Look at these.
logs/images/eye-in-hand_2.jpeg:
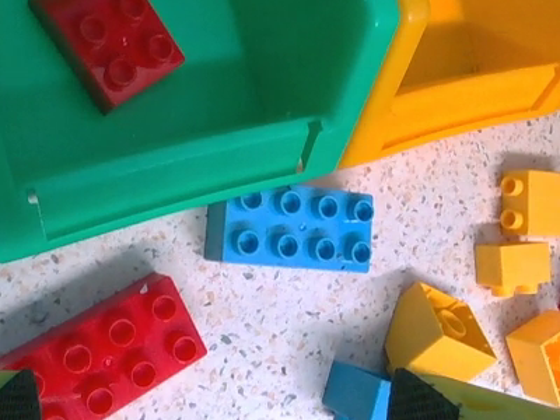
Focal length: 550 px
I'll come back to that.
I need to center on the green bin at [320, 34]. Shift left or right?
Right
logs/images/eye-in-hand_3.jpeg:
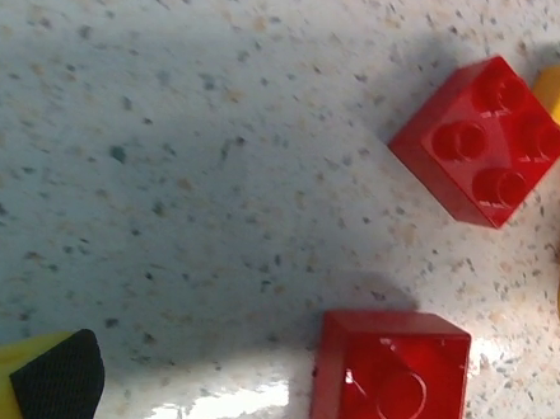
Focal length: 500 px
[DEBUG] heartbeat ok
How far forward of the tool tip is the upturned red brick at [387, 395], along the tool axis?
~1.0 cm
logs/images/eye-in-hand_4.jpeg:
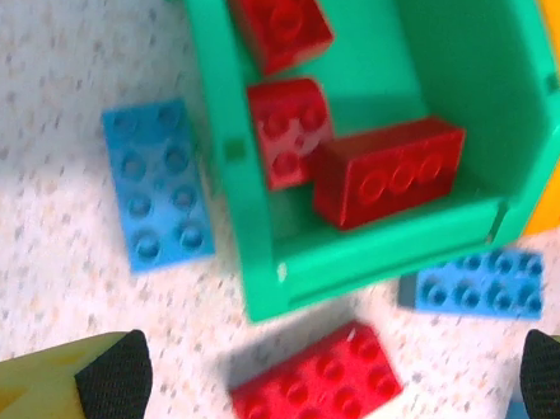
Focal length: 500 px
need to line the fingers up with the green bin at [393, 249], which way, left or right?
Right
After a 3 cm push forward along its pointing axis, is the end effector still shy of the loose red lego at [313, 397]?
Yes
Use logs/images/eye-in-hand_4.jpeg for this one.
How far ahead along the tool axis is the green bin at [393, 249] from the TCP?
~8.9 cm
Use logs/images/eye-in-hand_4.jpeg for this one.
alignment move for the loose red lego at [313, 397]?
Left by 0.9 cm, then down by 9.1 cm
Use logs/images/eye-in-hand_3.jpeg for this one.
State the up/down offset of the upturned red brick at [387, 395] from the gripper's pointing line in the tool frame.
Down by 2.1 cm
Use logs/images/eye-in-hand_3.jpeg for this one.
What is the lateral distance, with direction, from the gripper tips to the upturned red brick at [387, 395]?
Right by 1.2 cm
